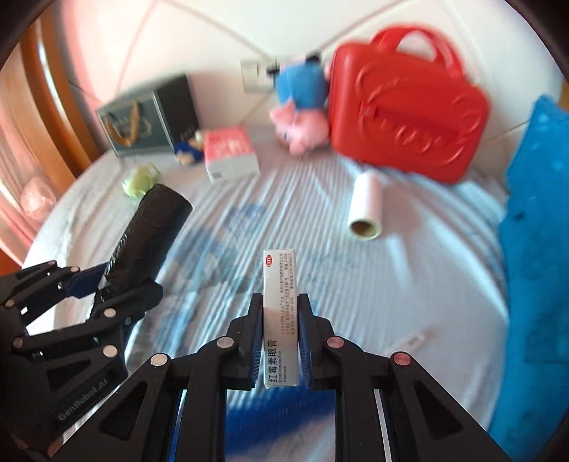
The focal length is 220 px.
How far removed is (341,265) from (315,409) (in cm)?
17.3

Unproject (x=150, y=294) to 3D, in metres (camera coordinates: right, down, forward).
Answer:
(-0.091, 0.037, 0.130)

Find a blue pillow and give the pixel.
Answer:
(537, 249)

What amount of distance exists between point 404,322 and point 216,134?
0.441m

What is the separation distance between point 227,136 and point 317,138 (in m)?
0.167

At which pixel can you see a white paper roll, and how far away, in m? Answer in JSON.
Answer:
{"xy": [366, 206], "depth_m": 0.271}

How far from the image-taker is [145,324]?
0.743ft

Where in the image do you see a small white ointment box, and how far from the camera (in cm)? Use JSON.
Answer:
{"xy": [280, 306], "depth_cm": 10.8}

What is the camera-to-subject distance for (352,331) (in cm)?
21.8

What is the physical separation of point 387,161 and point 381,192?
0.268 ft

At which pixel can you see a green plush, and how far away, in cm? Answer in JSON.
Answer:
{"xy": [139, 181], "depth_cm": 34.7}

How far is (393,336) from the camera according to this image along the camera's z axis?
0.209 metres

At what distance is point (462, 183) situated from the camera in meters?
0.328

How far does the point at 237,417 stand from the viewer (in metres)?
0.164

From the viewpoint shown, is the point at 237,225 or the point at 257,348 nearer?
the point at 257,348

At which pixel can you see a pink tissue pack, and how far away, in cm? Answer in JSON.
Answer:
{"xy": [231, 153], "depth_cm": 34.2}

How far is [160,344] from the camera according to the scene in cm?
21.3

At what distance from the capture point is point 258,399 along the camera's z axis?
176mm

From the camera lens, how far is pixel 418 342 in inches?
7.88

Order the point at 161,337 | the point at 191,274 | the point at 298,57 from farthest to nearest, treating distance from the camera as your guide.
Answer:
the point at 298,57
the point at 191,274
the point at 161,337

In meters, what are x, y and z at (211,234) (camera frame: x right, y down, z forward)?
(-0.100, -0.009, 0.303)

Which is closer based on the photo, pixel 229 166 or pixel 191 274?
pixel 191 274
